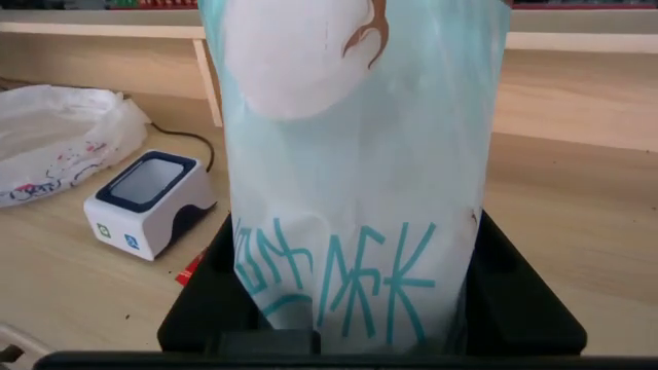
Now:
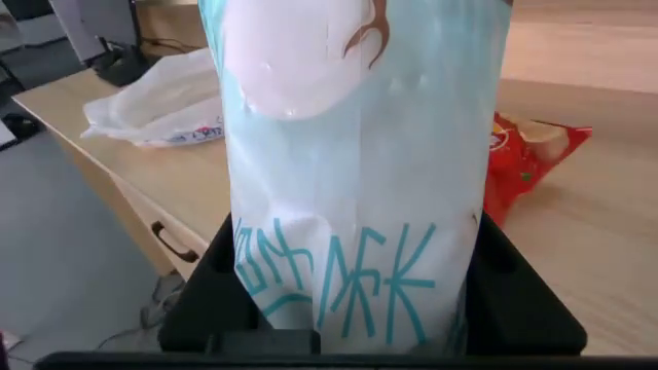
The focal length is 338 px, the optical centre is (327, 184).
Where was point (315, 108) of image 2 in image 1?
moved
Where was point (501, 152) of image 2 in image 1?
hidden
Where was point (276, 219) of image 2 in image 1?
moved
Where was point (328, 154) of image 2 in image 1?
moved
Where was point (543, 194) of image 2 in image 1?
hidden
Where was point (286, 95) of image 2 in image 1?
moved
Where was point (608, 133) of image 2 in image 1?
hidden
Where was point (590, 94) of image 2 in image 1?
hidden
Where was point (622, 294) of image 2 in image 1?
hidden
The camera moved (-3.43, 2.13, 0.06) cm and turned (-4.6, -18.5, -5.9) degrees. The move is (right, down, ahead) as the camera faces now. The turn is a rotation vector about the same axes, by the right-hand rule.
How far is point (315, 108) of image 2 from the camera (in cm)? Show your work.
Same point in image 1: it moved, so can't triangulate
Depth by eye ≈ 6.7 cm
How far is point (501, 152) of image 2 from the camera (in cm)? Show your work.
Same point in image 1: hidden, so can't triangulate
Depth by eye ≈ 29.9 cm
